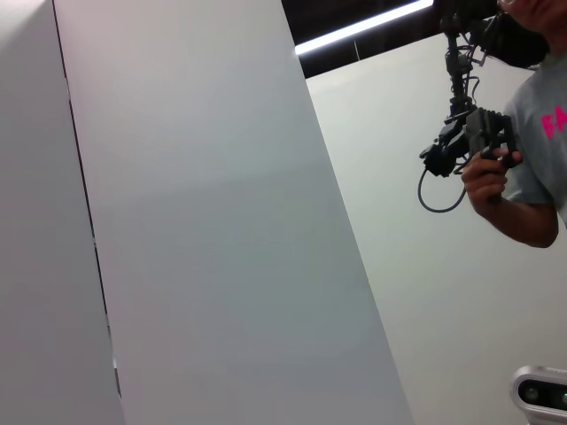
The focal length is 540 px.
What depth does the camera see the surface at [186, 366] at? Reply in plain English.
In camera coordinates, the surface at [186, 366] has a depth of 85.2 cm.
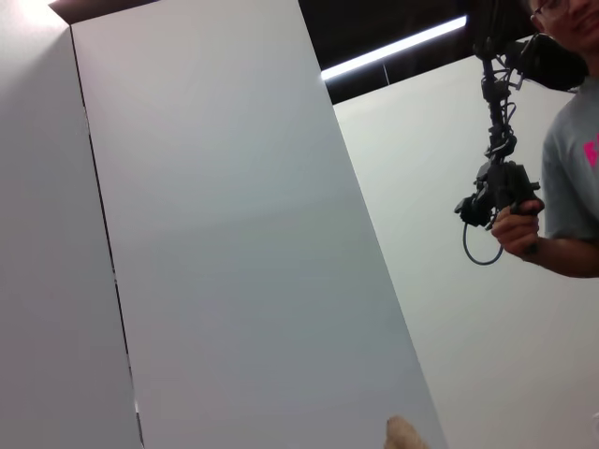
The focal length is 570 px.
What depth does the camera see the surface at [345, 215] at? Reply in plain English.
In camera coordinates, the surface at [345, 215] has a depth of 89.2 cm.
